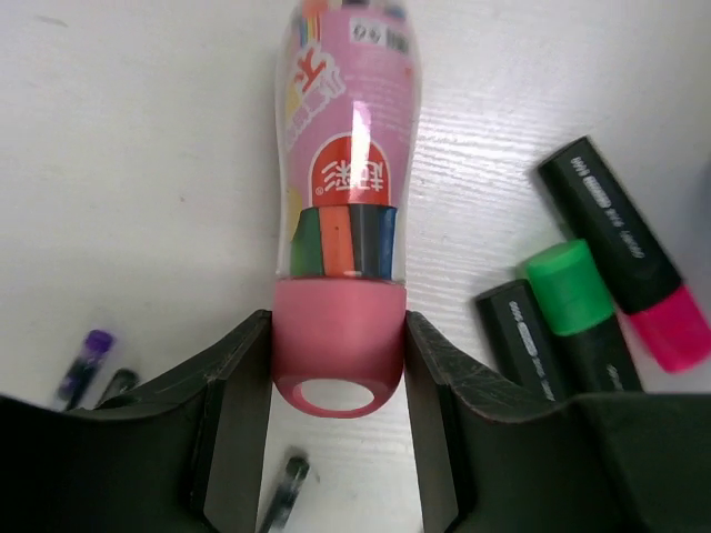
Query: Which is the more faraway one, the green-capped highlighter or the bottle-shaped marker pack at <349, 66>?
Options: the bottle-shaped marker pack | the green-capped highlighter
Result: the green-capped highlighter
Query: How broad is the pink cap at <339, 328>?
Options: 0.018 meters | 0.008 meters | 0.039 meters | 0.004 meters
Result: 0.039 meters
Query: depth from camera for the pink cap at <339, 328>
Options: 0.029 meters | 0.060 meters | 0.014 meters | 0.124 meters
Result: 0.124 meters
